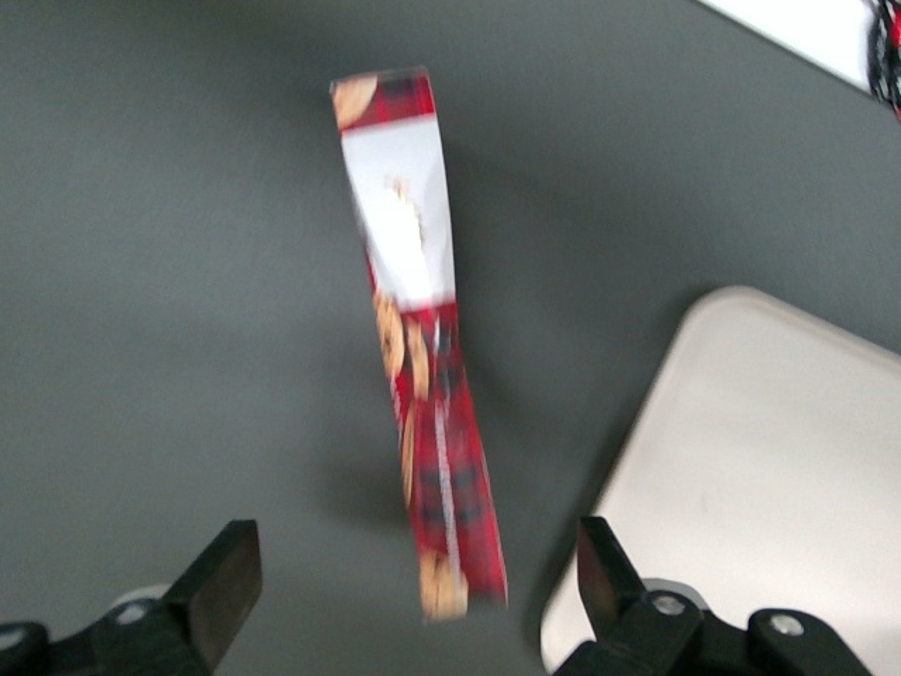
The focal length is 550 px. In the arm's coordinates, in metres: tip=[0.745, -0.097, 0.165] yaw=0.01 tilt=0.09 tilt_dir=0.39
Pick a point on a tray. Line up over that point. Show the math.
Tray: at (766, 479)
Spot straight below the gripper: (410, 436)
Offset right in the picture ~ 0.222 m
Offset up in the picture ~ -0.057 m
Picture right, in the arm's axes = (cos(yaw), sin(yaw)) = (cos(0.01), sin(0.01)) = (1.000, 0.010)
Picture up, in the arm's axes = (-sin(yaw), cos(yaw)) = (-0.010, 1.000)
Move = offset right * picture right + offset up * picture up = 0.222 * (1.000, 0.010) + (-0.057) * (-0.010, 1.000) = (0.223, -0.055) m
New position = tip + move = (0.745, -0.097) + (0.223, -0.055) = (0.968, -0.152) m
Length of the move = sqrt(0.223**2 + (-0.055)**2) = 0.230 m
Already lined up (within 0.02 m)? 0.230 >= 0.02, so no
